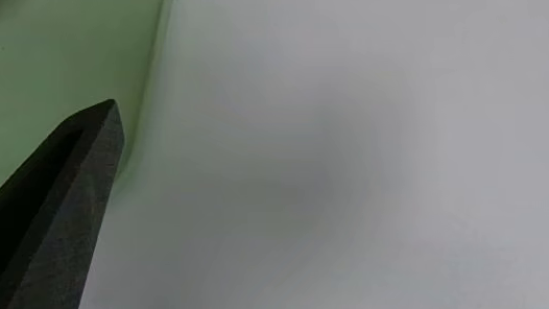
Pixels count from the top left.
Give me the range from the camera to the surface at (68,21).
32.0 centimeters.
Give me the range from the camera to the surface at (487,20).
31.3 centimeters.
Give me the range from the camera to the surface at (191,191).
30.2 centimeters.
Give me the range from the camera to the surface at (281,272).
29.2 centimeters.
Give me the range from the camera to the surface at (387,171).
30.0 centimeters.
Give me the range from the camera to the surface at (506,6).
31.4 centimeters.
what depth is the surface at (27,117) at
31.1 centimeters.
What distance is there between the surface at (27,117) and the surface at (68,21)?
4.8 centimeters.
